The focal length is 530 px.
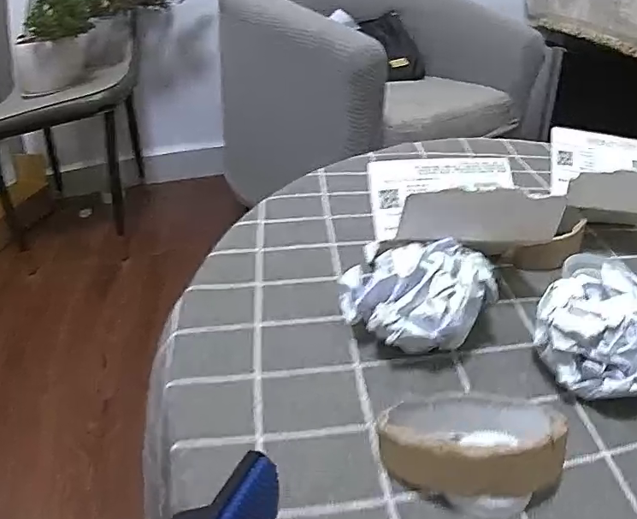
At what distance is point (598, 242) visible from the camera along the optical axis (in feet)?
0.94

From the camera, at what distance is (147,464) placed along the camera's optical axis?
0.864 ft

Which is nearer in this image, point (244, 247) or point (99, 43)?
point (244, 247)

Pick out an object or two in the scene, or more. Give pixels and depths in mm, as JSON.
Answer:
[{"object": "brown cardboard tape roll", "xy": [472, 456], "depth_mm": 138}]

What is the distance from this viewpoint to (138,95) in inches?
62.00

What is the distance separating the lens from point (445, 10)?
1.30 m

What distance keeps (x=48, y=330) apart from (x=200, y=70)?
2.951ft

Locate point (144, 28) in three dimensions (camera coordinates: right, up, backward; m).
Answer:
(-0.576, 0.708, -1.464)

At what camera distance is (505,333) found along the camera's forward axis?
22.0 centimetres

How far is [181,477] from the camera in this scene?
0.17m

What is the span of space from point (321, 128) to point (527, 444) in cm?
86.7

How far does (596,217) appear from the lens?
286 millimetres

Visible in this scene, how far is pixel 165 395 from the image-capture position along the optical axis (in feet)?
0.66

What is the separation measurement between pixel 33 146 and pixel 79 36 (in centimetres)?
57.1

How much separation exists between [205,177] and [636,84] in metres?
1.45

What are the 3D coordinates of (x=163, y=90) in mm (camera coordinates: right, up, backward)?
(-516, 536, -1579)

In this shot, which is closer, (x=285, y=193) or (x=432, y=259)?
(x=432, y=259)

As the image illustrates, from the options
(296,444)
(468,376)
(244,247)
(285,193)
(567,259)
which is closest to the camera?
(296,444)
